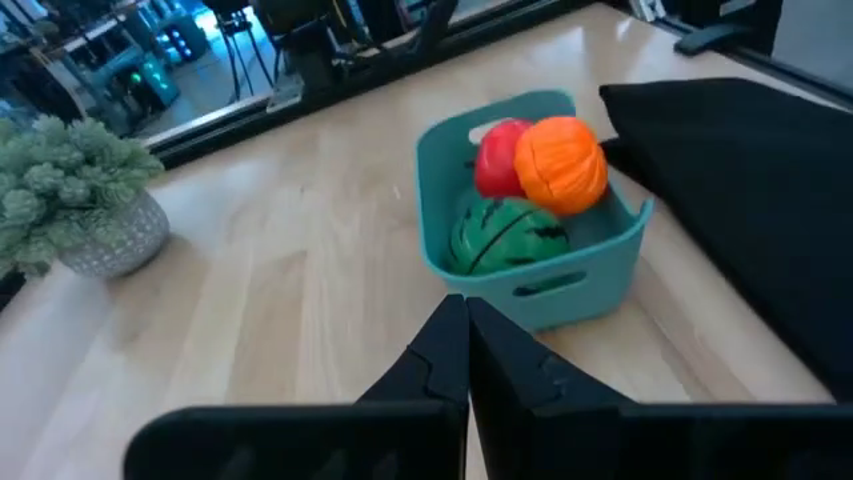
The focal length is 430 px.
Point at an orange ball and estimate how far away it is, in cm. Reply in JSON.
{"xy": [561, 164], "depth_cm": 21.1}
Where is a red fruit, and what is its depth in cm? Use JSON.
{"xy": [496, 178], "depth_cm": 25.6}
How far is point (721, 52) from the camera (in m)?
0.358
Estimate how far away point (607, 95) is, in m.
0.293
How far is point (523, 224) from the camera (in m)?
0.202
